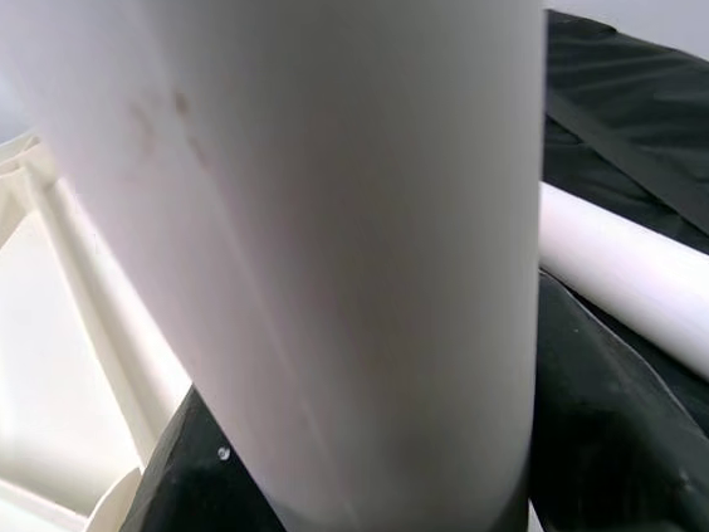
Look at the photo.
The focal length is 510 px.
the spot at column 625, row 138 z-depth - 27.8 cm
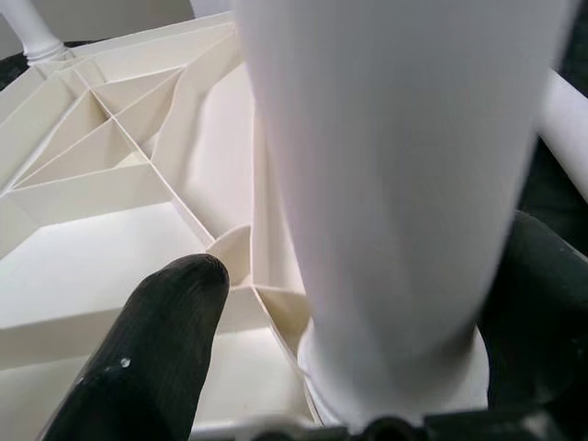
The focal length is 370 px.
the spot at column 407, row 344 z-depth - 6.4 cm
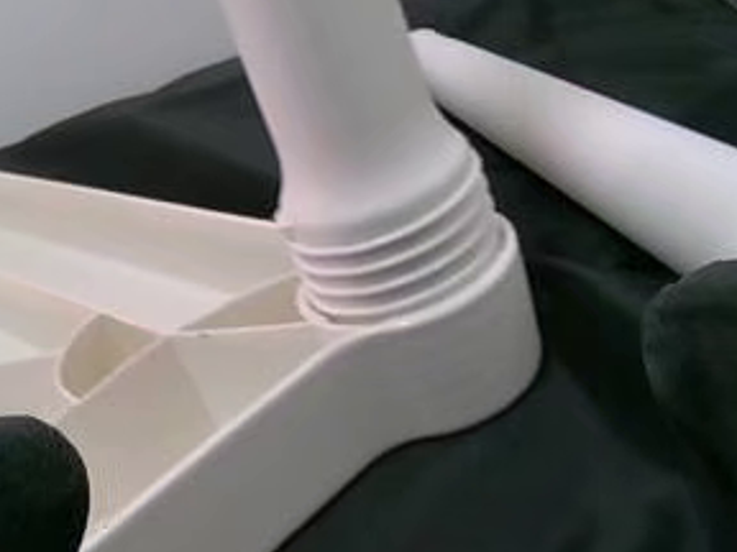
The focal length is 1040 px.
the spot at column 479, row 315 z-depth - 21.0 cm
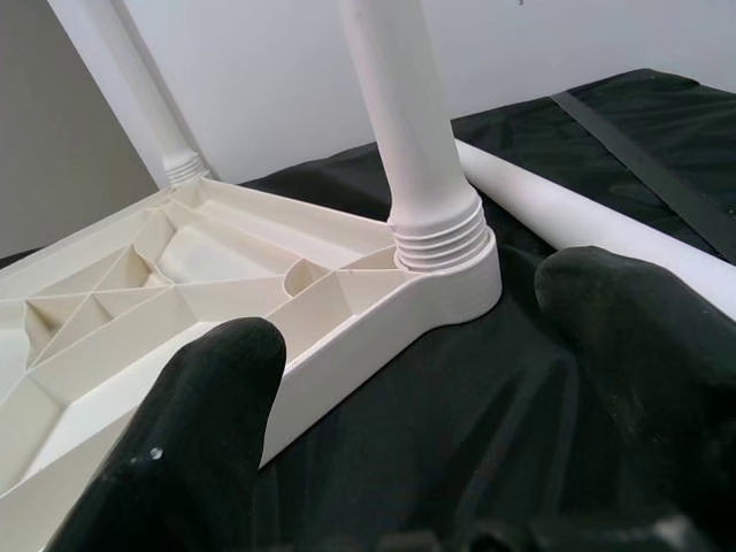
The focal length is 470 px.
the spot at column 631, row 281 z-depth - 7.7 cm
